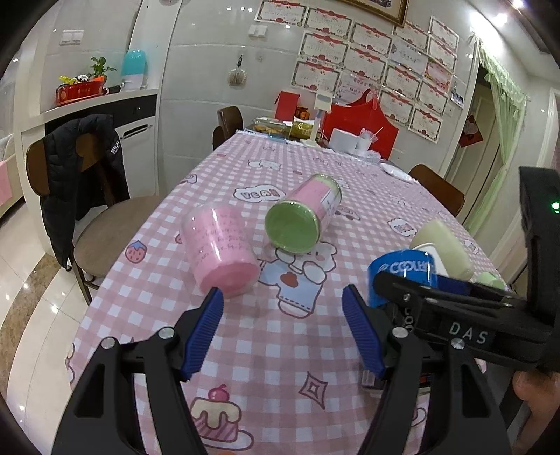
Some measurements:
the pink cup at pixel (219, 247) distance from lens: 0.164 m.
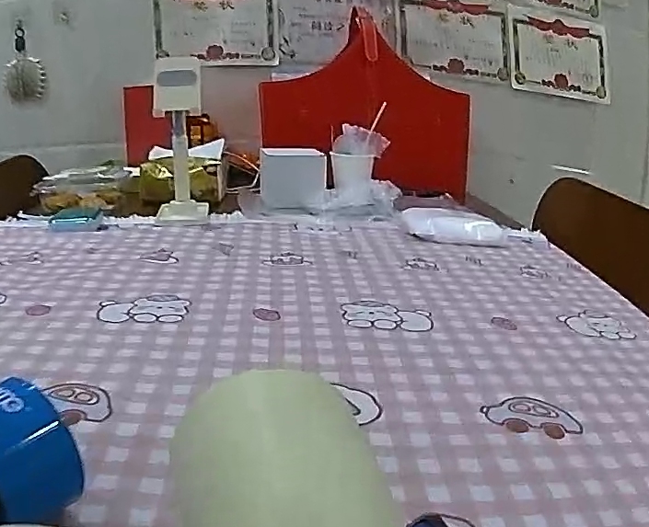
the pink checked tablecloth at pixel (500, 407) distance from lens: 0.351 m.
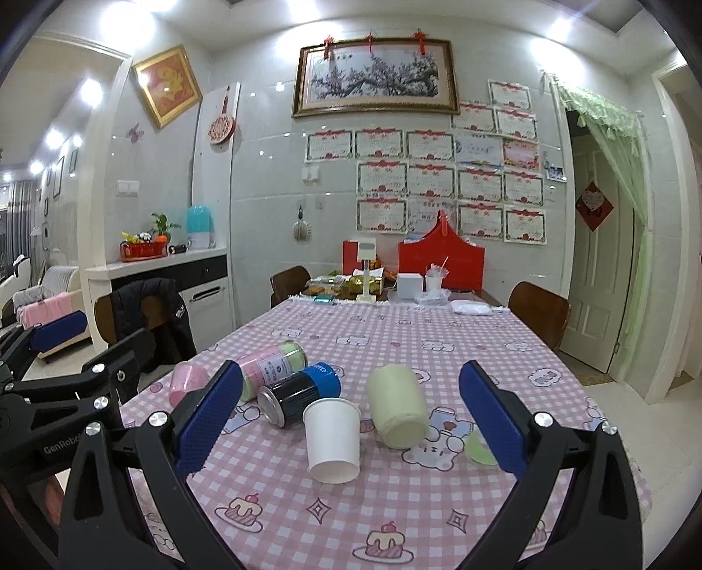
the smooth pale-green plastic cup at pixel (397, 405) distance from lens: 0.297 m.
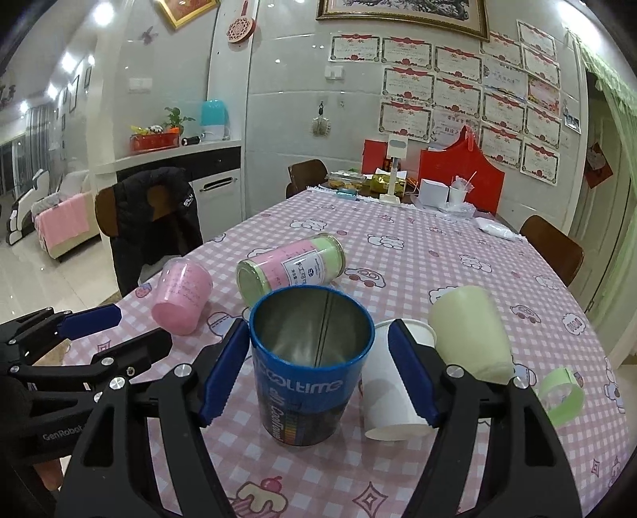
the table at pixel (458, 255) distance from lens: 0.471 m.
